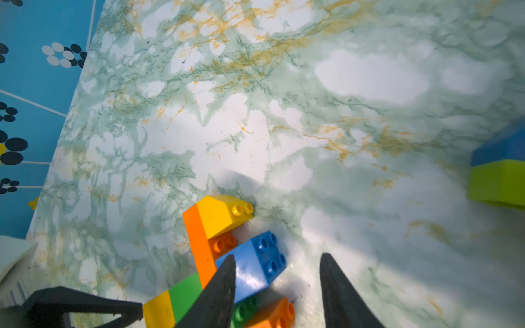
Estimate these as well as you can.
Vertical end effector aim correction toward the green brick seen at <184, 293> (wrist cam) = Down.
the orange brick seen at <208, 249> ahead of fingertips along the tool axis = 3.6 cm.
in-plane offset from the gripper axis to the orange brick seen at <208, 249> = 5.1 cm to the left, then 3.5 cm down.
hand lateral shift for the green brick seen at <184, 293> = 7.2 cm to the left.
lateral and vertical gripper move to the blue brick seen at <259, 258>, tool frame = 1.0 cm to the left, then 2.5 cm down.
